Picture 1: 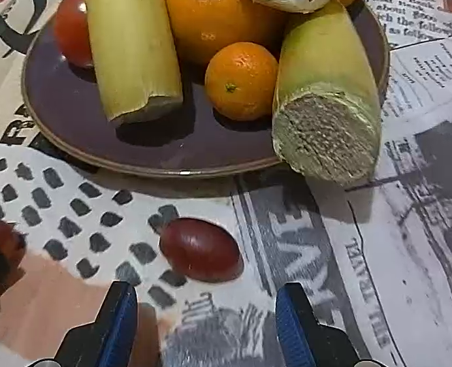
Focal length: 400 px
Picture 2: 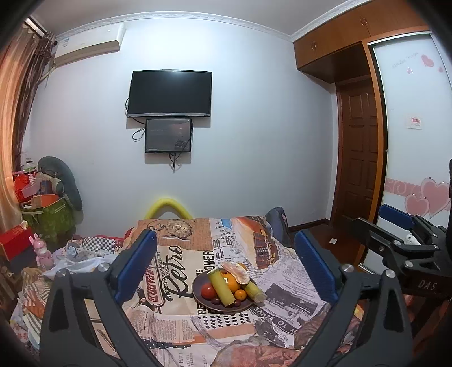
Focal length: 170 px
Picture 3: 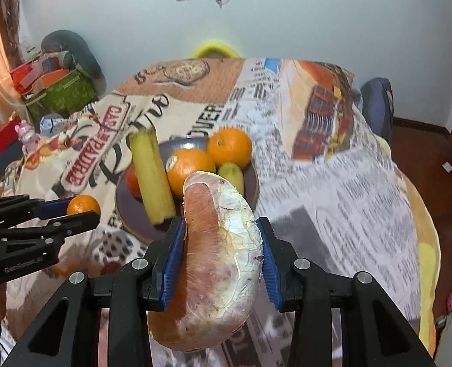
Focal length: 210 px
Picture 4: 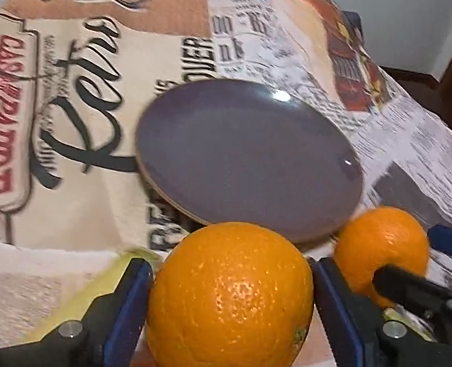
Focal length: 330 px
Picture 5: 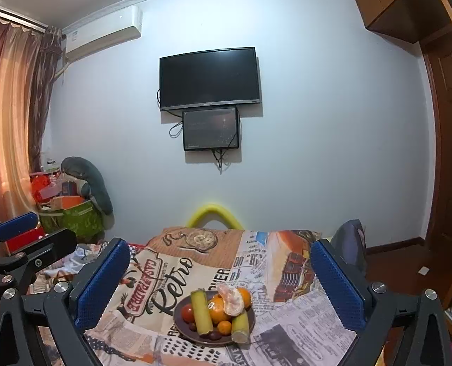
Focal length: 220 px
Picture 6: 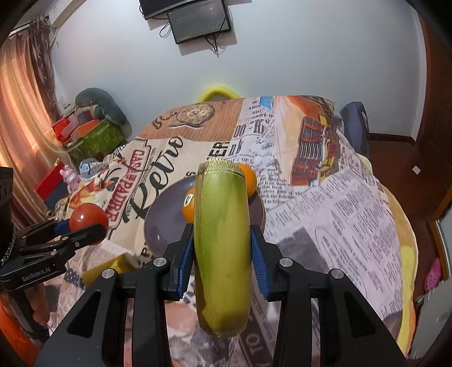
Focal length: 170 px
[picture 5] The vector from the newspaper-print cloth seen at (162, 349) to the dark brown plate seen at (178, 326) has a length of 7 cm.
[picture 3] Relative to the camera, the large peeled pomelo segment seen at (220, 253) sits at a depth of 9 cm.
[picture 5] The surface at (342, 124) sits 143 cm from the camera.
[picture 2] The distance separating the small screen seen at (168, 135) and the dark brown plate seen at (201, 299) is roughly 123 cm.
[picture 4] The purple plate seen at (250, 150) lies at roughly 28 cm from the camera.
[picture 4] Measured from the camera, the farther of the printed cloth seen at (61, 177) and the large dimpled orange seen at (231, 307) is the printed cloth.
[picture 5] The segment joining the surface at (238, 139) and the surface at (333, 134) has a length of 72 cm.
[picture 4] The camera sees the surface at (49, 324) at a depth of 13 cm.
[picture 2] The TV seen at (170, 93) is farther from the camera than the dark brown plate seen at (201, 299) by 88 cm.
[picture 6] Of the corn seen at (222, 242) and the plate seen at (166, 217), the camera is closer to the corn.
